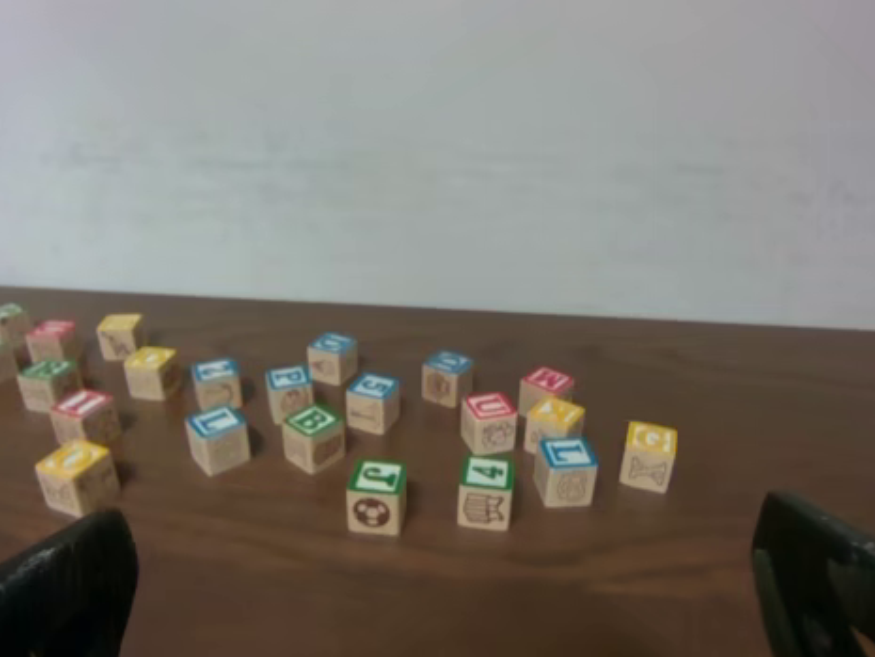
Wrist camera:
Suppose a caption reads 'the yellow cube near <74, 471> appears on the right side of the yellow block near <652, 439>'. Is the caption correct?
no

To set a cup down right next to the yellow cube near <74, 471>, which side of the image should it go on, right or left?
left

